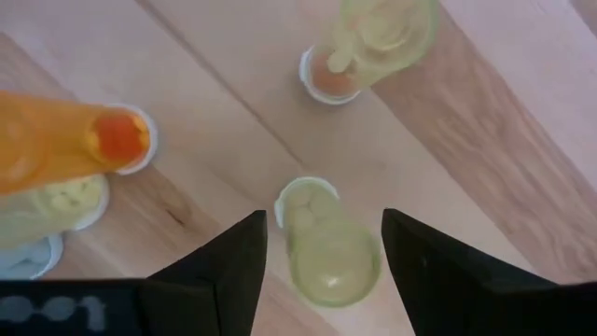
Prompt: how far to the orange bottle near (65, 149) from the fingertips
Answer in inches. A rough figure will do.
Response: roughly 3 in

